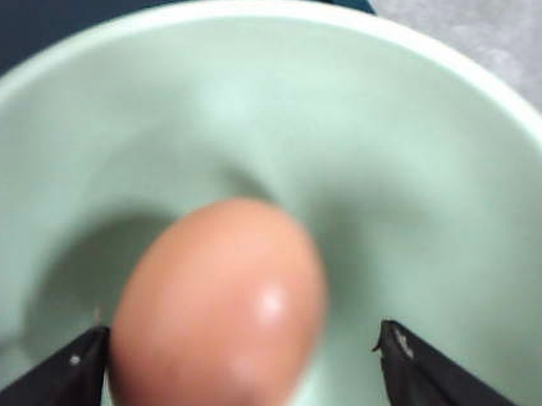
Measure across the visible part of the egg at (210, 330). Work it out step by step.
True span ≈ 3.8 cm
Edges: (125, 288), (300, 375)
Apparent span = √((300 − 125)² + (375 − 288)²) = 195 px
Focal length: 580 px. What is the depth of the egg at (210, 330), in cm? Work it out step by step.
Depth = focal length × true span / apparent span = 580 × 3.8 / 195 = 11.3 cm
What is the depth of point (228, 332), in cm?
10.4
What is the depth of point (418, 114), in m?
0.13
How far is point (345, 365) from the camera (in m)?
0.15
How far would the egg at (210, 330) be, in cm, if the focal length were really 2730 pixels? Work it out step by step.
Depth = focal length × true span / apparent span = 2730 × 3.8 / 195 = 53.2 cm
